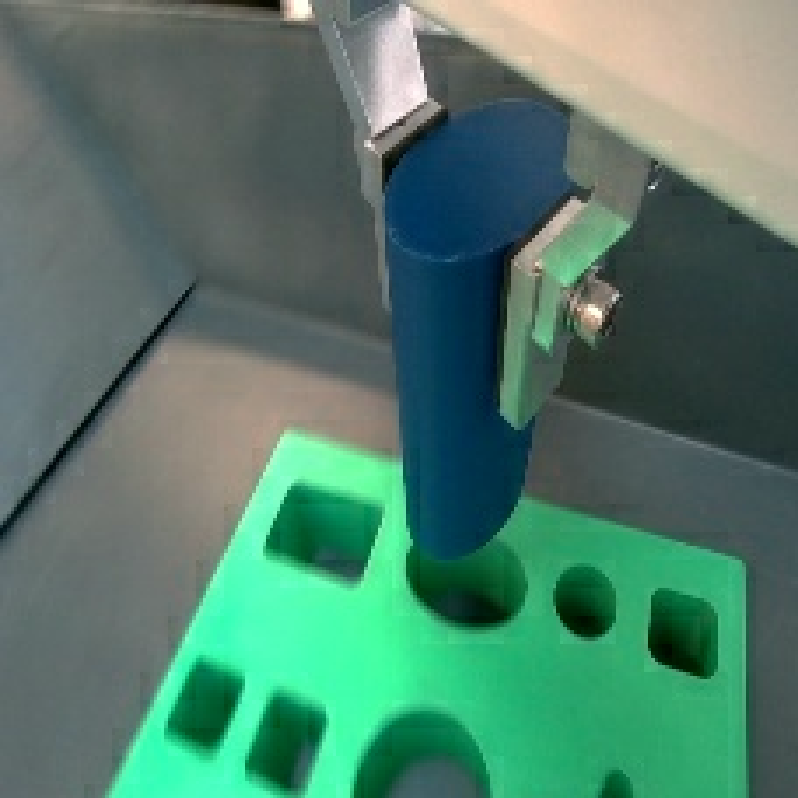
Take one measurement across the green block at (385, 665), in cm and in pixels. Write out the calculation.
Real size ≈ 23.8 cm
Edges: (173, 665), (743, 665)
Size in the image = 743 - 173 = 570 px
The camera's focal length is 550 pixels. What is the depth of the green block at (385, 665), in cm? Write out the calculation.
Distance from the camera = focal length * real size / size in the image = 550 * 23.8 / 570 = 23.0 cm
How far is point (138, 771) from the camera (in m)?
0.22
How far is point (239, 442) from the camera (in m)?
0.36
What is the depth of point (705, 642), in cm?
23.3
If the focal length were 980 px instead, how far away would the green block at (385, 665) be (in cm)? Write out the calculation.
Distance from the camera = focal length * real size / size in the image = 980 * 23.8 / 570 = 40.9 cm
